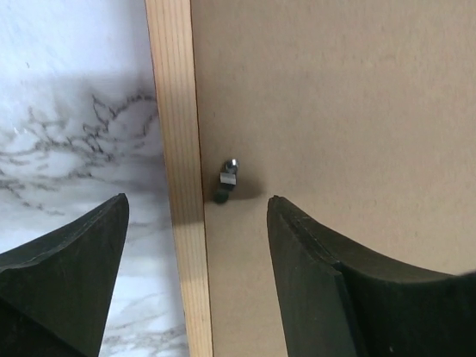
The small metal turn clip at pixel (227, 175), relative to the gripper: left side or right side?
right
